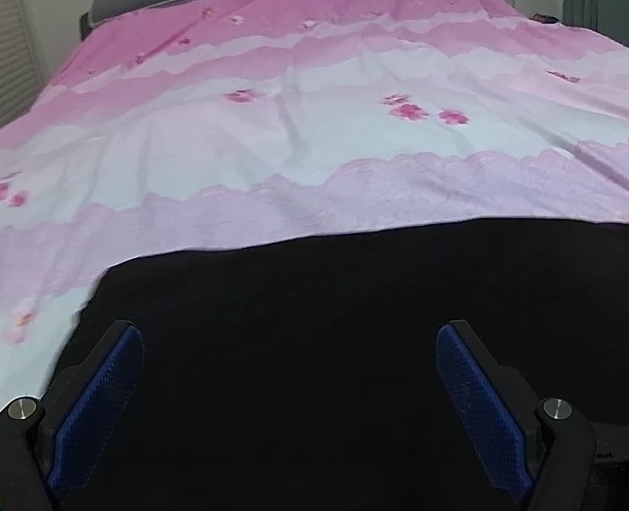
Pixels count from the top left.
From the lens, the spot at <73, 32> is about 64 inches away.
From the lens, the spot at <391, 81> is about 22 inches away.
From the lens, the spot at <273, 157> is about 17 inches away.
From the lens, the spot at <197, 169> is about 17 inches away.
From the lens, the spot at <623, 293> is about 9 inches away.
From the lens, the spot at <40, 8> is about 59 inches away.
